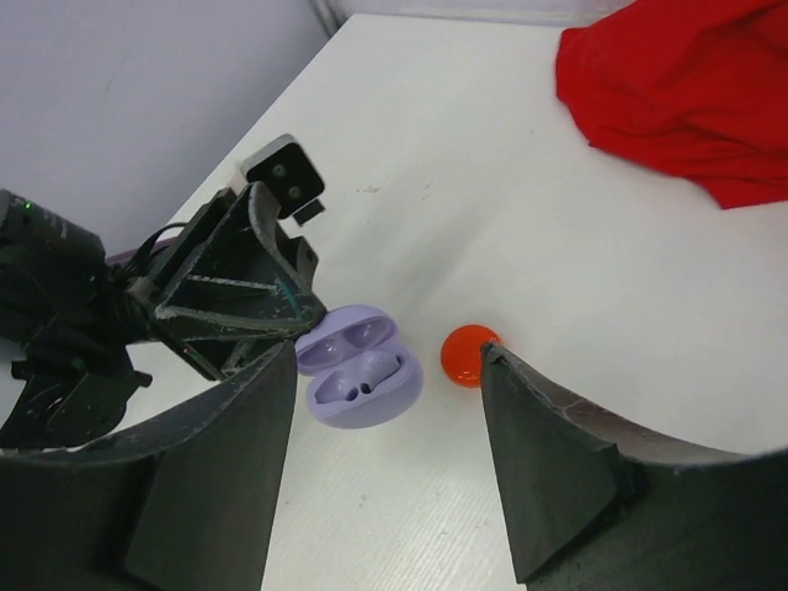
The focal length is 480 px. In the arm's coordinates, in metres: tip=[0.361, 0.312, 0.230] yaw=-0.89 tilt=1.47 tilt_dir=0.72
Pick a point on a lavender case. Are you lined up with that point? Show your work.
Lavender case: at (367, 381)
Where the gripper would land if it went straight down: (513, 486)
Offset right in the picture ≈ -0.024 m
Offset up in the picture ≈ 0.008 m
Picture right, in the arm's axes = (cos(yaw), sin(yaw)) = (cos(-0.89), sin(-0.89)) = (0.629, -0.777)
Picture up, in the arm's axes = (-sin(yaw), cos(yaw)) = (0.777, 0.629)
Move = offset right × picture right + offset up × picture up = -0.024 × (0.629, -0.777) + 0.008 × (0.777, 0.629) = (-0.009, 0.024) m
Goal = tip + move = (0.361, 0.312) + (-0.009, 0.024) = (0.352, 0.336) m
Distance to move = √((-0.009)² + 0.024²) = 0.026 m
Lined up (within 0.02 m)? 0.026 ≥ 0.02, so no
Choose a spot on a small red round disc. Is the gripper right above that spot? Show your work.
Small red round disc: at (461, 351)
Where the gripper would land if it went straight down: (513, 486)
Offset right in the picture ≈ -0.023 m
Offset up in the picture ≈ 0.094 m
Picture right, in the arm's axes = (cos(yaw), sin(yaw)) = (cos(-0.89), sin(-0.89)) = (0.629, -0.777)
Picture up, in the arm's axes = (-sin(yaw), cos(yaw)) = (0.777, 0.629)
Move = offset right × picture right + offset up × picture up = -0.023 × (0.629, -0.777) + 0.094 × (0.777, 0.629) = (0.059, 0.077) m
Goal = tip + move = (0.361, 0.312) + (0.059, 0.077) = (0.420, 0.389) m
Distance to move = √(0.059² + 0.077²) = 0.097 m
Lined up (within 0.02 m)? 0.097 ≥ 0.02, so no
